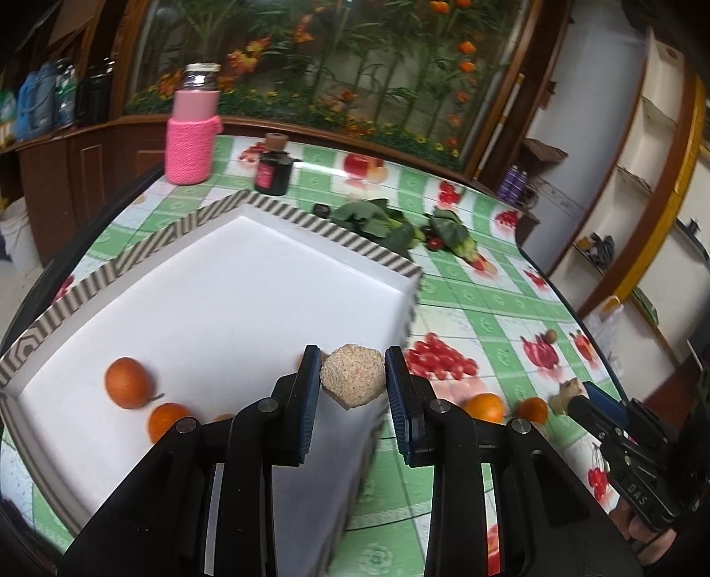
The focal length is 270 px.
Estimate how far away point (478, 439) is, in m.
0.068
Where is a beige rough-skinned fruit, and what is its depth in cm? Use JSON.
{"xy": [352, 380], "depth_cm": 11.1}
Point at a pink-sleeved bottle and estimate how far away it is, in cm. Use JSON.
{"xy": [192, 129], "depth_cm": 28.3}
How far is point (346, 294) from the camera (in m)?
0.264
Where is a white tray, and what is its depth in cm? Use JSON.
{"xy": [231, 302], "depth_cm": 21.0}
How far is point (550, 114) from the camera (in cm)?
123.0
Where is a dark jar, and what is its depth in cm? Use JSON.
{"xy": [273, 168], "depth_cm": 36.0}
